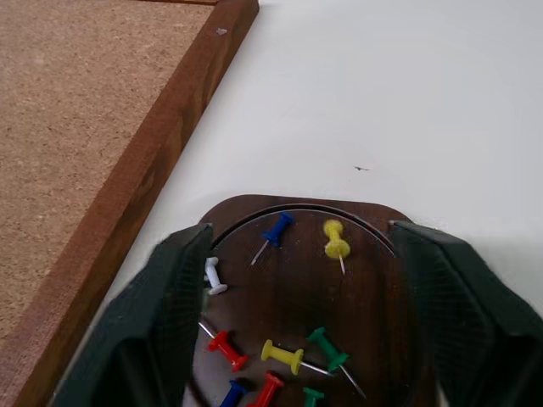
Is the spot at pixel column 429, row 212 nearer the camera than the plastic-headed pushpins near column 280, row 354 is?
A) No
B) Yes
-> A)
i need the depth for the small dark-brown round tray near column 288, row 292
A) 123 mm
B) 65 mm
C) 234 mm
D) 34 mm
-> A)
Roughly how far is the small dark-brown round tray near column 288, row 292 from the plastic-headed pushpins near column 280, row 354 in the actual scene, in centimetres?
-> 2.1 cm
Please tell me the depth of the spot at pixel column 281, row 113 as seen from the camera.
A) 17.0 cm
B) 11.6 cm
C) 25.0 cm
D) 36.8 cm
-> A)
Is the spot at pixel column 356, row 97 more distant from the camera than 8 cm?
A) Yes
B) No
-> A)
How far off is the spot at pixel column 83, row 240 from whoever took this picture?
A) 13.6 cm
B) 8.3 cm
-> A)
